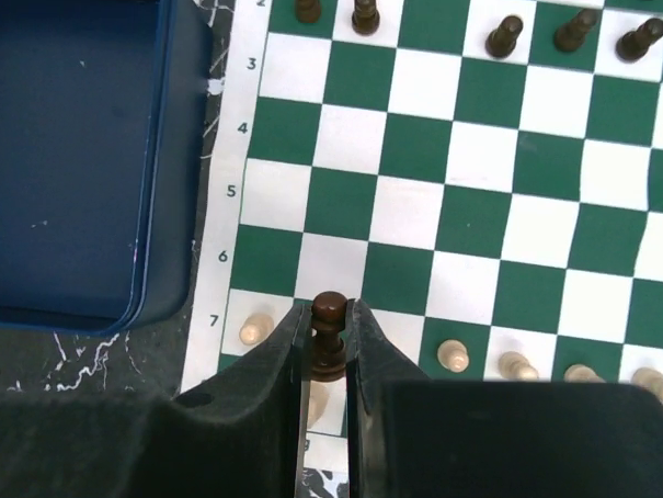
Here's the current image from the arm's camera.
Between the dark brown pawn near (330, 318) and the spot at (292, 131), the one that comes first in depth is the dark brown pawn near (330, 318).
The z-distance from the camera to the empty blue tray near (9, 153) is 11.2 inches.
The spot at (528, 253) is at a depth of 10.2 inches.
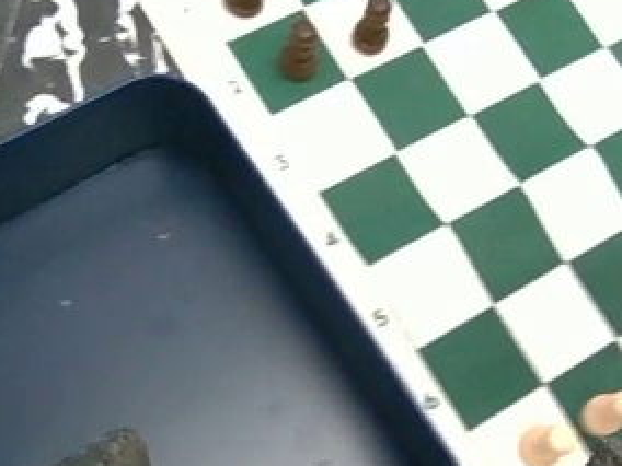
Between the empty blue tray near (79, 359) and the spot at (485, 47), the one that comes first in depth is the empty blue tray near (79, 359).
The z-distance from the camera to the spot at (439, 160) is 15.3 inches.
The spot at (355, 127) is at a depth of 15.4 inches.
